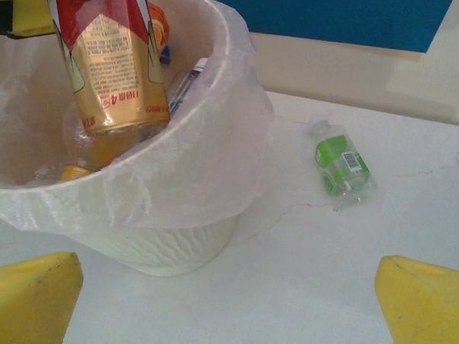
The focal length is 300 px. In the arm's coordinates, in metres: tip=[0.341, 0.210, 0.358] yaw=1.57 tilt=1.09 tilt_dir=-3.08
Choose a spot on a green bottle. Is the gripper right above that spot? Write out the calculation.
Green bottle: pixel (343, 165)
Where the gripper would land: below the picture
Error right in the picture ≈ 0.138 m
Error up in the picture ≈ 0.221 m
Picture right, in the arm's axes = (cos(yaw), sin(yaw)) = (cos(1.57), sin(1.57)) = (0.001, 1.000)
Picture up, in the arm's axes = (-sin(yaw), cos(yaw)) = (-1.000, 0.001)
Move = error right * picture right + error up * picture up = 0.138 * (0.001, 1.000) + 0.221 * (-1.000, 0.001) = (-0.221, 0.138) m
Goal = tip + move = (0.341, 0.210) + (-0.221, 0.138) = (0.120, 0.348) m
Length of the move = sqrt((-0.221)^2 + 0.138^2) = 0.261 m
Lined up (within 0.02 m)? 0.261 >= 0.02, so no
